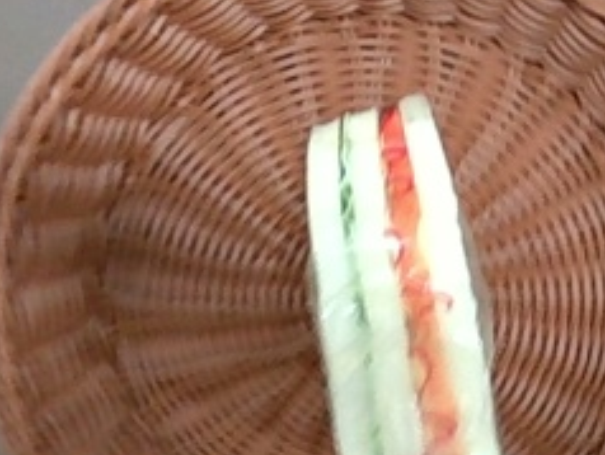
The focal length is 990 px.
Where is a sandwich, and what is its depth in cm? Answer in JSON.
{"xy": [397, 326], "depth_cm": 30.7}
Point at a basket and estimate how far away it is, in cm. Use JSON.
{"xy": [105, 151], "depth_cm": 37.8}
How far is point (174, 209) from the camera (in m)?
0.394
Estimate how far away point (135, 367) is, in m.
0.406
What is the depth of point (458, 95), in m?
0.378
